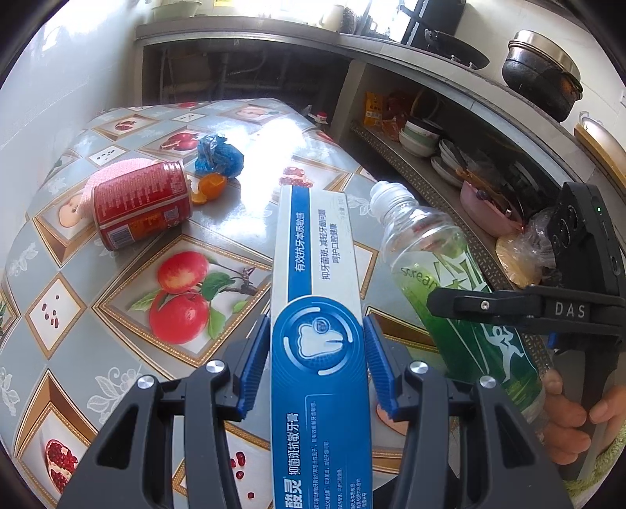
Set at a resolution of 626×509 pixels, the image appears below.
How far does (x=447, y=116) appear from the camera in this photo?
96.6cm

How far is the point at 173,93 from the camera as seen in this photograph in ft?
3.34

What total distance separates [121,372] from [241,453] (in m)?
0.10

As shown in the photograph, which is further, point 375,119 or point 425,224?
point 375,119

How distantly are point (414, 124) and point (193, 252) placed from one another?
3.052 ft

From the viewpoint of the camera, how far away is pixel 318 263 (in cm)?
12.6

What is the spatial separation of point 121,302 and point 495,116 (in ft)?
2.52

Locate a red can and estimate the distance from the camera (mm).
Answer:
(143,204), 155 mm

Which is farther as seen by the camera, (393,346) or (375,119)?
(375,119)

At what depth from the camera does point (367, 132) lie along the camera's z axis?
36.14 inches

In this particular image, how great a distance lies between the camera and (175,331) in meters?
0.15

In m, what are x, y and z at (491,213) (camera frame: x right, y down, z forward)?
(0.523, -0.149, 0.554)

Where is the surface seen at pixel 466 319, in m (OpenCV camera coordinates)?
(0.091, 0.033, 0.120)

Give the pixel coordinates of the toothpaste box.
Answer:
(319,313)

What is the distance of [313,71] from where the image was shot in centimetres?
112.6

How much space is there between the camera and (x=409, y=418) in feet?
0.21

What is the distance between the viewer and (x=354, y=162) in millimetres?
383

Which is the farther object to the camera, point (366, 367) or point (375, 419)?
point (375, 419)

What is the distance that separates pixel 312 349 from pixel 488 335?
114 millimetres
